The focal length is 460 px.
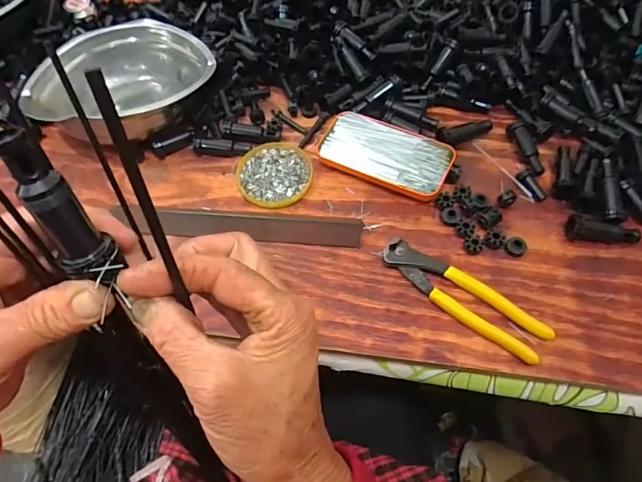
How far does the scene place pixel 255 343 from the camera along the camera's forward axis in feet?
0.707

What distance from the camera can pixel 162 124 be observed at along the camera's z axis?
54.0 centimetres

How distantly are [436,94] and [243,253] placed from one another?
40.6cm

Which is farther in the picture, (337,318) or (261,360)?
(337,318)

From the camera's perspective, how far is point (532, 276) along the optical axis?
449 mm

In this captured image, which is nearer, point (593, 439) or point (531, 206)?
point (531, 206)

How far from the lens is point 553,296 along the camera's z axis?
44.0 cm

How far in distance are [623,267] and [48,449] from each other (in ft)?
3.714

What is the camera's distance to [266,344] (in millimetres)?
214

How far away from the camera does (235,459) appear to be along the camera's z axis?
20.5 cm

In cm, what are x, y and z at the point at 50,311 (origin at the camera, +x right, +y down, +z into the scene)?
(-12.1, 3.1, 20.6)

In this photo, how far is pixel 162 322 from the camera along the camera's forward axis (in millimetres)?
213

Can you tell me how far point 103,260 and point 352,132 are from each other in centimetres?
37.7

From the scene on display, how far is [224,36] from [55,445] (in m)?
0.922

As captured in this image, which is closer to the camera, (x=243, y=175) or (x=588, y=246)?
(x=588, y=246)

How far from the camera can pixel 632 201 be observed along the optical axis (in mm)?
467

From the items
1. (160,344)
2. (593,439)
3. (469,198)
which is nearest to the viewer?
(160,344)

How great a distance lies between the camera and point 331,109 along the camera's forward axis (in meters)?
0.558

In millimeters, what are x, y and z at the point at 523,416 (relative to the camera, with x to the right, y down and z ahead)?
(456, 396, 1038)

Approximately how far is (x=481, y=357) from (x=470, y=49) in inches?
14.73

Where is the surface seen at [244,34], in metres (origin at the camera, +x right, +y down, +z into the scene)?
(-0.102, -0.275, 0.614)

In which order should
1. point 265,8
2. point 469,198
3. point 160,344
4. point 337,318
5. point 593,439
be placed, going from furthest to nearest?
point 593,439
point 265,8
point 469,198
point 337,318
point 160,344

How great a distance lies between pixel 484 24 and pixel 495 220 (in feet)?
0.946
